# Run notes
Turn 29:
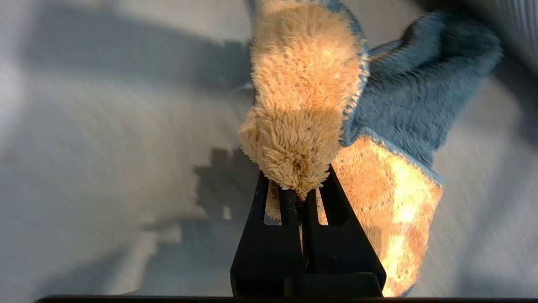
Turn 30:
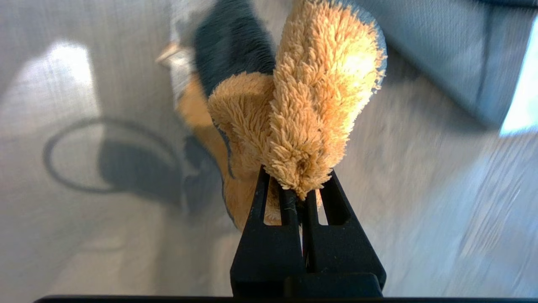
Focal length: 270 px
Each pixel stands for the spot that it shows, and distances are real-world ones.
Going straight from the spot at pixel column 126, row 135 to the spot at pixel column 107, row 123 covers 2.1cm.
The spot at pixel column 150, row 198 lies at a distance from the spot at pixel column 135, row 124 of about 9.4cm.
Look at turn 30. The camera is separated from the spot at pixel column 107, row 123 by 28.7cm.
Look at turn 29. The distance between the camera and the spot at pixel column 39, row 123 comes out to 16.3cm.
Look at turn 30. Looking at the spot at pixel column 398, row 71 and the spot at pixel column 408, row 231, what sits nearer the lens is the spot at pixel column 398, row 71.
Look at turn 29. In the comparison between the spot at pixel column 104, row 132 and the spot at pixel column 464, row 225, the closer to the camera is the spot at pixel column 104, row 132.
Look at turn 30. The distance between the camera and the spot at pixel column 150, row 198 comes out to 33.3cm.
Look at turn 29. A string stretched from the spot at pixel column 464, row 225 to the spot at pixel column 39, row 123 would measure 31.2cm.
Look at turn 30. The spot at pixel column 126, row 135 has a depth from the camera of 29.7cm.
